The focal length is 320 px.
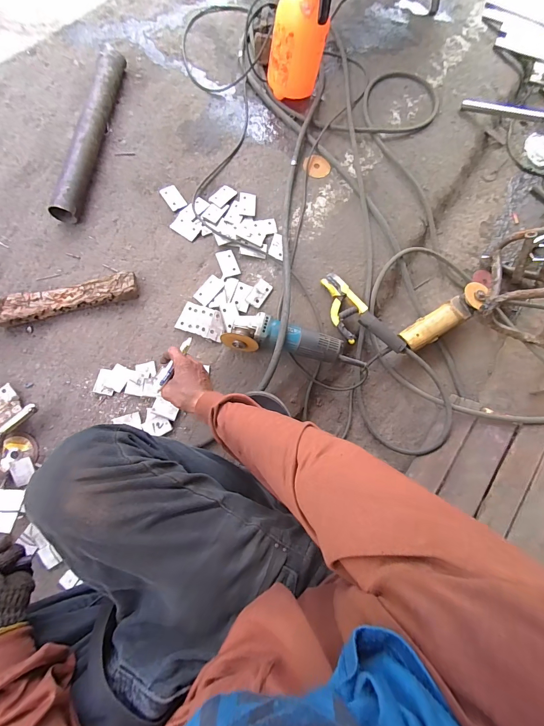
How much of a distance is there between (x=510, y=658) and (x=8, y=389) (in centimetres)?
81.4

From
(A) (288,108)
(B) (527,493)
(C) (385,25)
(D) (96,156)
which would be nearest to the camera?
(B) (527,493)

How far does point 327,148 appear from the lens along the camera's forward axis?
2.888ft

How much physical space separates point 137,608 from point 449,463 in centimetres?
63.7

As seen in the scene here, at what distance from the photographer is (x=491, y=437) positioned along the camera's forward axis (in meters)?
0.707

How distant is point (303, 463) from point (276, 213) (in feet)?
2.195

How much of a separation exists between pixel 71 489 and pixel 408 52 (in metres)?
1.448

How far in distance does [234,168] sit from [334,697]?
97.0cm

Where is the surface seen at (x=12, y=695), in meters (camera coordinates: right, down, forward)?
(-0.261, 0.333, 0.336)

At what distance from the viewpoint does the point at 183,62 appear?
3.001 feet

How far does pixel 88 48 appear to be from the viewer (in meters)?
0.896

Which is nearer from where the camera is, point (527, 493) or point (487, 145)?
point (527, 493)

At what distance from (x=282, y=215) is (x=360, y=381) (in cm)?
46.4

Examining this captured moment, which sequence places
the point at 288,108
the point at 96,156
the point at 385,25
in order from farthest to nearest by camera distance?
the point at 385,25, the point at 288,108, the point at 96,156

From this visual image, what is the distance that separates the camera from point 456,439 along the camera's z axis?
0.733m

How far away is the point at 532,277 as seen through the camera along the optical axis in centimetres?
87.8

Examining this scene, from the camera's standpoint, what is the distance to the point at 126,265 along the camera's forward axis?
0.756m

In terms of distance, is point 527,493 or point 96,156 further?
point 96,156

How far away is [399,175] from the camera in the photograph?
35.37 inches

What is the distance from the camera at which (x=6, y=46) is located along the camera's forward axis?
0.871 metres

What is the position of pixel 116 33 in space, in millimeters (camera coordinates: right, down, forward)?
(-463, -981, 919)

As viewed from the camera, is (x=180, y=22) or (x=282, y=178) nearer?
(x=282, y=178)

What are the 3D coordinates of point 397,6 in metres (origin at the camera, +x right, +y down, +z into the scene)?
(0.430, -1.226, 1.067)
